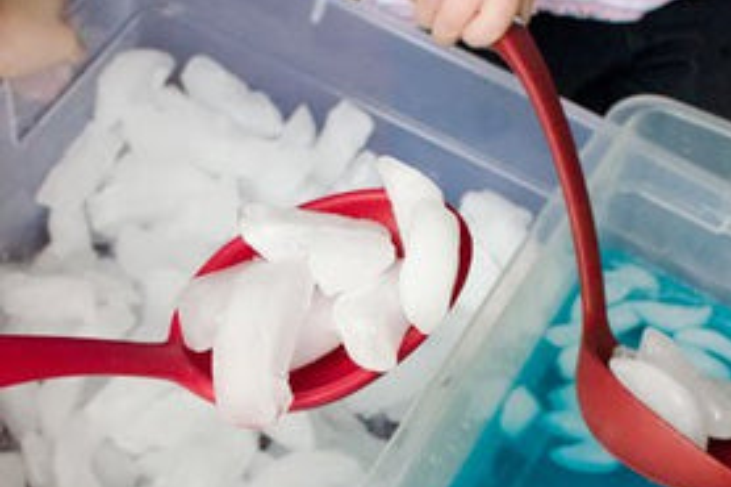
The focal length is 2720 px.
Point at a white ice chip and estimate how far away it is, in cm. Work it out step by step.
Pixel: (259, 340)
Opposite edges: (240, 425), (282, 261)
Apparent size = √((282 - 240)² + (425 - 261)²) = 169 px
Real size ≈ 5.7 cm
Distance from the camera = focal length × real size / apparent size = 2720 × 5.7 / 169 = 91.7 cm
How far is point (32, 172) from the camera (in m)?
1.098
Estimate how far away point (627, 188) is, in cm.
108.5
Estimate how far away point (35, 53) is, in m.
1.081
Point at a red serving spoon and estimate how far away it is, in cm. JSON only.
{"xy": [600, 343], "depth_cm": 98.5}
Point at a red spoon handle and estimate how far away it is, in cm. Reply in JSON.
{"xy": [553, 130], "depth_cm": 98.3}
